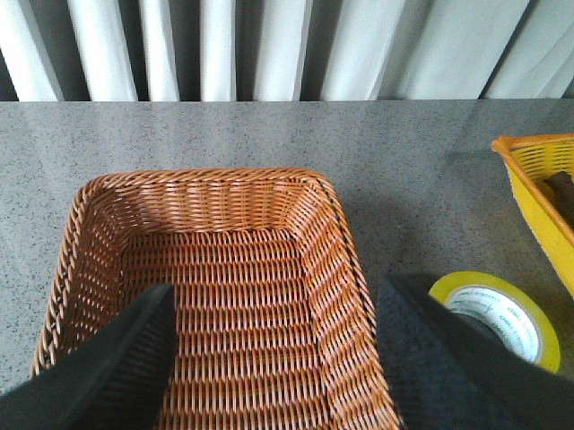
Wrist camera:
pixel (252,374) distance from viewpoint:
36 centimeters
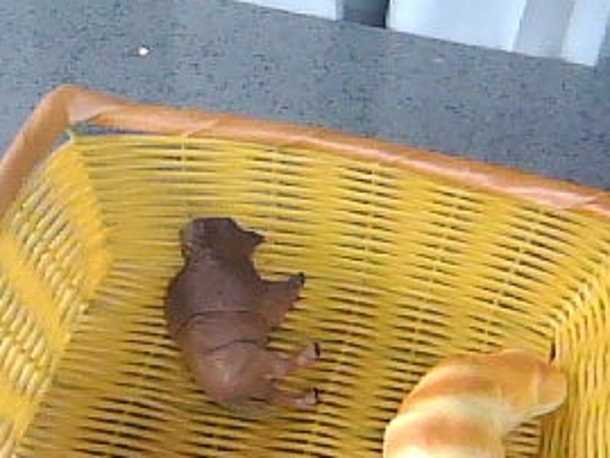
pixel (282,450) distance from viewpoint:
47 centimeters
